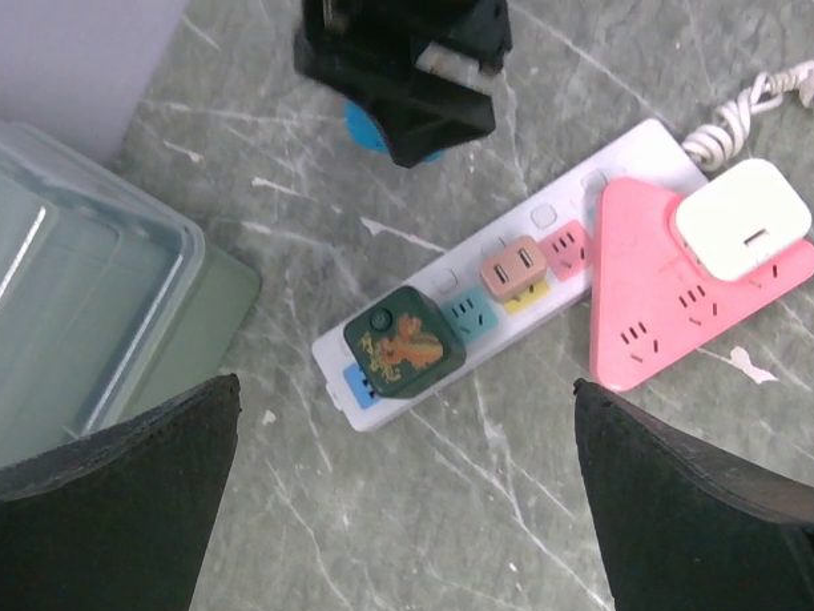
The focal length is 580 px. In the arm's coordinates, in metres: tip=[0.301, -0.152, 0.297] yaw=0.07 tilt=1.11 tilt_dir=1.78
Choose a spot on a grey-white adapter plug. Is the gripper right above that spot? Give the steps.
Grey-white adapter plug: pixel (741, 220)
Where the gripper would land: (523, 423)
Error right in the image ≈ 0.137 m
Error up in the image ≈ 0.113 m
Image right, in the arm's axes = (cos(yaw), sin(yaw)) = (cos(0.07), sin(0.07)) = (0.998, 0.070)
Image up, in the arm's axes = (-sin(yaw), cos(yaw)) = (-0.070, 0.998)
Move = error right × image right + error up × image up = 0.137 × (0.998, 0.070) + 0.113 × (-0.070, 0.998) = (0.129, 0.122) m
Target = tip + move = (0.301, -0.152) + (0.129, 0.122) = (0.430, -0.030) m
Distance to move = √(0.129² + 0.122²) = 0.178 m
Lined up (within 0.02 m)? 0.178 ≥ 0.02, so no
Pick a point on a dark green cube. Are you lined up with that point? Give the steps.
Dark green cube: pixel (403, 342)
Where the gripper would land: (523, 423)
Error right in the image ≈ -0.063 m
Error up in the image ≈ 0.047 m
Image right, in the arm's axes = (cos(yaw), sin(yaw)) = (cos(0.07), sin(0.07)) = (0.998, 0.070)
Image up, in the arm's axes = (-sin(yaw), cos(yaw)) = (-0.070, 0.998)
Move = error right × image right + error up × image up = -0.063 × (0.998, 0.070) + 0.047 × (-0.070, 0.998) = (-0.066, 0.042) m
Target = tip + move = (0.301, -0.152) + (-0.066, 0.042) = (0.235, -0.110) m
Distance to move = √((-0.066)² + 0.042²) = 0.078 m
Lined up (within 0.02 m)? 0.078 ≥ 0.02, so no
